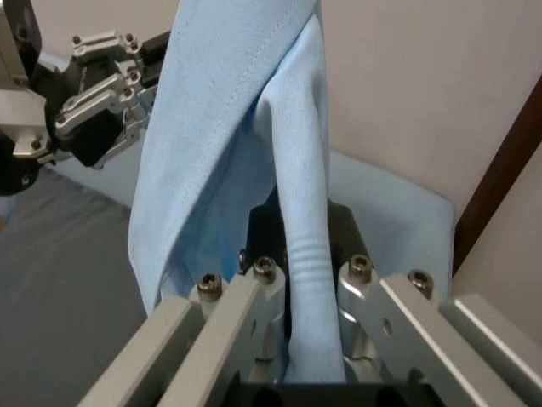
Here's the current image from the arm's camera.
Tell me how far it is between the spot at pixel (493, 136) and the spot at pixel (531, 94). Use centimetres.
8.2 cm
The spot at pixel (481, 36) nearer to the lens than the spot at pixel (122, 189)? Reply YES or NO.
YES
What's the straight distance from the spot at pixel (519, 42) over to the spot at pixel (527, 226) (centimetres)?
31.4 cm
